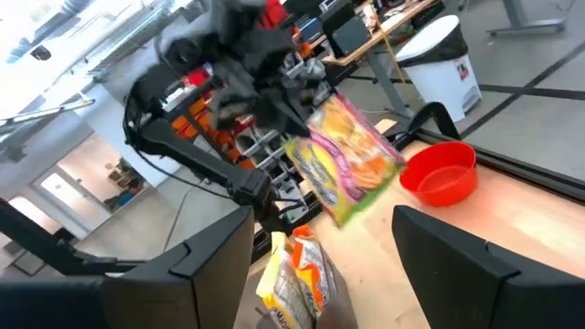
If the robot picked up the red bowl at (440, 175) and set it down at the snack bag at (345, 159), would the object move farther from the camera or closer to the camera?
closer
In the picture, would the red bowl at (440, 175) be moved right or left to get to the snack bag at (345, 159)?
left
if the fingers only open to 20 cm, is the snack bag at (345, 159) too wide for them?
no
